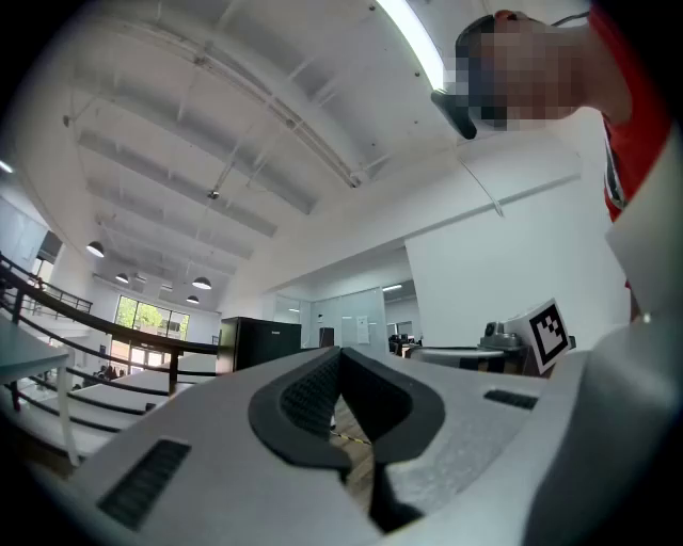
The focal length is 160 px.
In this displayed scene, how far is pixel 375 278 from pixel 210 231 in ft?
15.723

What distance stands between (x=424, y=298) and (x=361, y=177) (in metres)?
2.054

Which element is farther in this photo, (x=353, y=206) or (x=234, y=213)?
(x=234, y=213)

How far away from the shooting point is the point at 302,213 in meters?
3.391

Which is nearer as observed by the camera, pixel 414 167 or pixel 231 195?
pixel 414 167

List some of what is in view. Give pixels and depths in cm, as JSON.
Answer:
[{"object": "tall black cabinet", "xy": [258, 343], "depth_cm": 79.0}]

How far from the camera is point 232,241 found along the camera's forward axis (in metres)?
4.389

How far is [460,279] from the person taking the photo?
1.312 meters

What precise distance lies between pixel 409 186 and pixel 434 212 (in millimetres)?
602

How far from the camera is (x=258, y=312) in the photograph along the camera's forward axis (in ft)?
12.075

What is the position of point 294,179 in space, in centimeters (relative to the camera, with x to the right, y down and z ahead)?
(-87.4, -170.8, 268.9)

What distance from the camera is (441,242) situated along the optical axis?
1.521 meters

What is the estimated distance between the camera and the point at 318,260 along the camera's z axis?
8.562ft

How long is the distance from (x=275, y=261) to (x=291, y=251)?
0.628m

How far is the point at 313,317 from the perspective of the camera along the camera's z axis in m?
5.237

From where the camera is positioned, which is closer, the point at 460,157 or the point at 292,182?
the point at 460,157

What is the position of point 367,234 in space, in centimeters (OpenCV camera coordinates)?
(35.4, -50.5, 211.4)

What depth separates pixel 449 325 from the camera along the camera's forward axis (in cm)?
126.3
